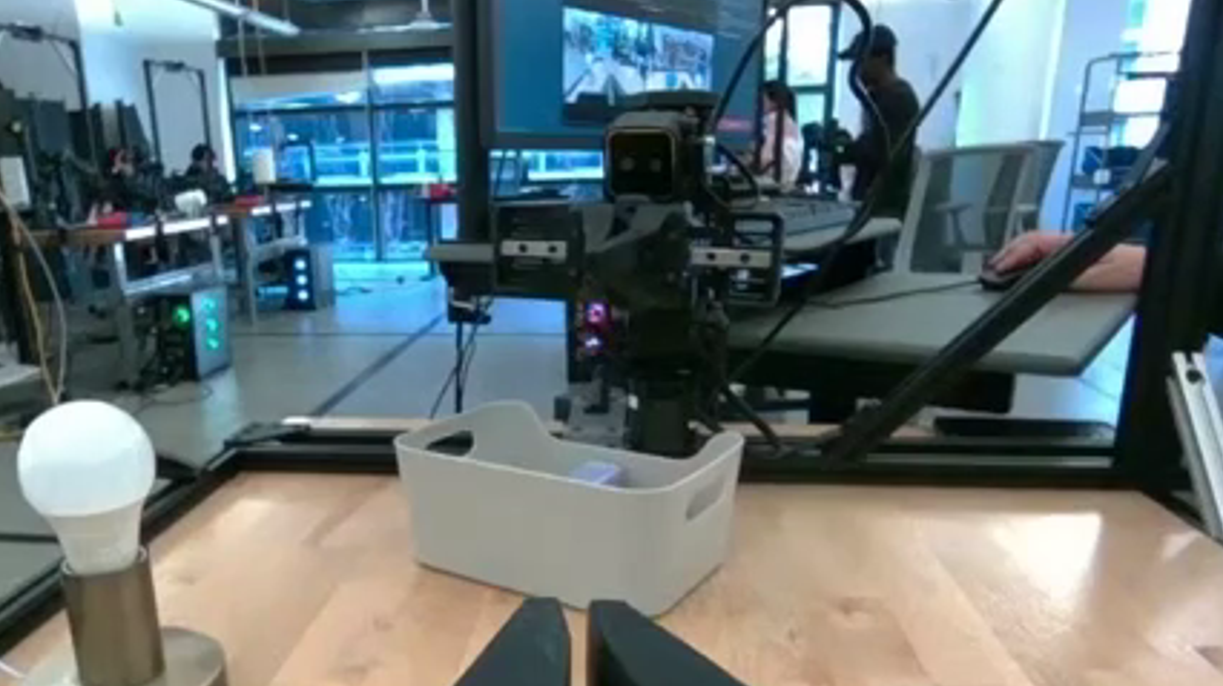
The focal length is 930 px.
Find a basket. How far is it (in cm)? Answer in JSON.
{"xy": [538, 532], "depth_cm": 54.4}
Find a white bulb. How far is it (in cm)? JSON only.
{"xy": [84, 454], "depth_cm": 40.8}
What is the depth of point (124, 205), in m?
4.788
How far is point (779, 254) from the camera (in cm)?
55.0
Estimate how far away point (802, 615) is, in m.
0.537
